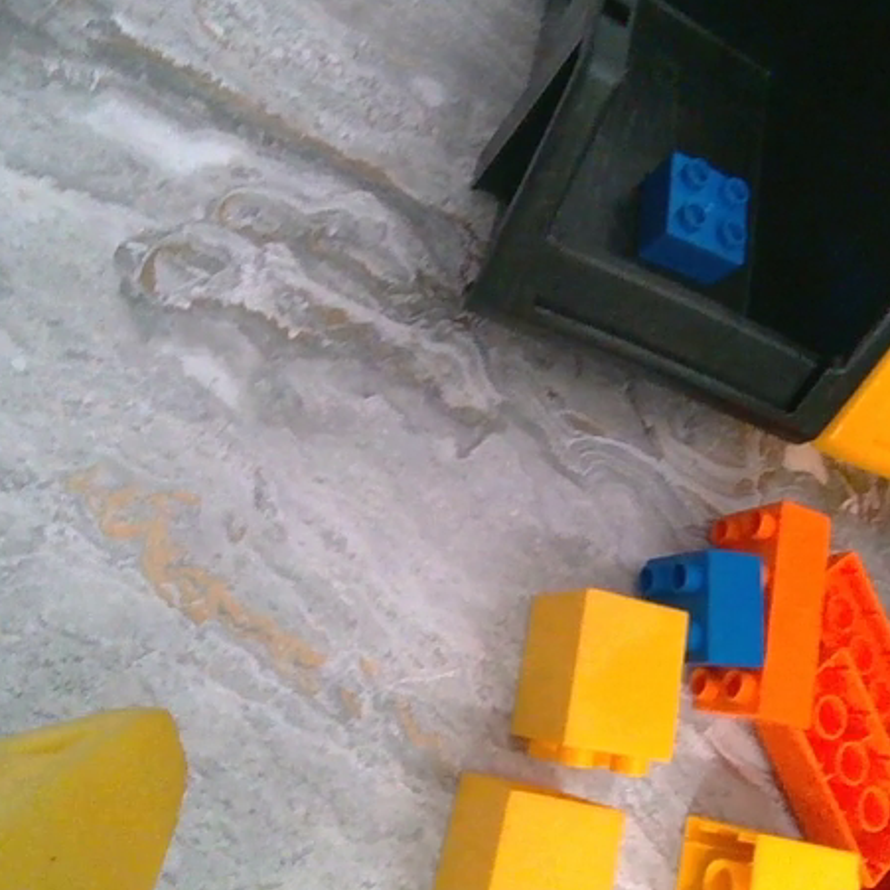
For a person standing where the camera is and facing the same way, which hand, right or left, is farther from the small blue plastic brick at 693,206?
left
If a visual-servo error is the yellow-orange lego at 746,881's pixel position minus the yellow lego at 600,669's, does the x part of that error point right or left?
right
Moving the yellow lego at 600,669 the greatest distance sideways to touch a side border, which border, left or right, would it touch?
left
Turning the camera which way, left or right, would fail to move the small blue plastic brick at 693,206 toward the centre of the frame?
left
